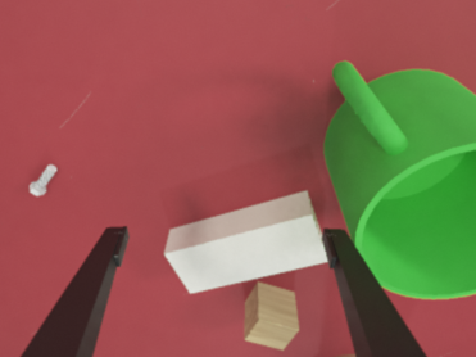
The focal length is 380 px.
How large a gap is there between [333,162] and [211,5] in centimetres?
10.9

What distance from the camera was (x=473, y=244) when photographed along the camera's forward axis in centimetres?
21.1

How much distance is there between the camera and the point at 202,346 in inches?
14.73

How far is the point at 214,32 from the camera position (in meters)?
0.210

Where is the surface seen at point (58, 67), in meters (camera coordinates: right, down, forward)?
(-0.106, -0.066, 0.222)

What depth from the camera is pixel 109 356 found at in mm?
389

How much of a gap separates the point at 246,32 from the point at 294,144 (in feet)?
0.249

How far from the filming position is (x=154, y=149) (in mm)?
251

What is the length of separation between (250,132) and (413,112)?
0.318ft

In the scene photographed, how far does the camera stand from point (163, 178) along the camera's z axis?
0.264 metres

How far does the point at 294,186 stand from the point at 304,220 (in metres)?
0.029

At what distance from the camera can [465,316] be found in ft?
1.110

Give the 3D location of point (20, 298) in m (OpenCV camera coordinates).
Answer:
(-0.201, 0.111, 0.340)

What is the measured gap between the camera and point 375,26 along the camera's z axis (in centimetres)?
20.7

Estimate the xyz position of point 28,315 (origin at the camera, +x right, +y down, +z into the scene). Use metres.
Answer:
(-0.202, 0.132, 0.354)

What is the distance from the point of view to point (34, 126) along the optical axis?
24.3cm
